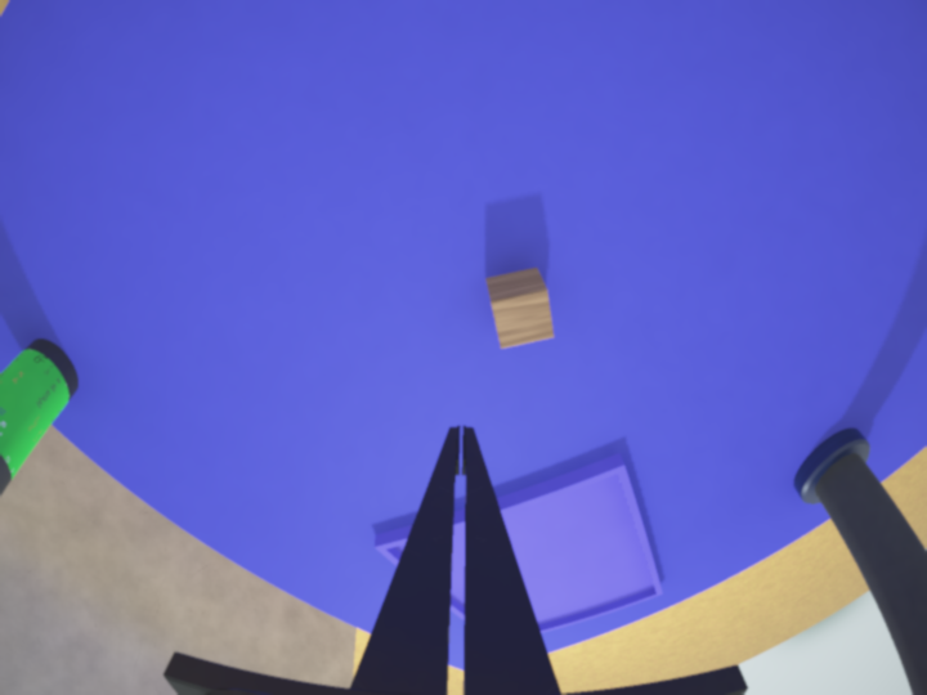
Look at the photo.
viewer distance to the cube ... 22 centimetres.
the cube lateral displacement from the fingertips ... Right 3 centimetres.
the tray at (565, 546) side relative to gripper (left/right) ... Right.
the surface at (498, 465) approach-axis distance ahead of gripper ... 14 centimetres.
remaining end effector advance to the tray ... 16 centimetres.
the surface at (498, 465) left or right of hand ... Right.
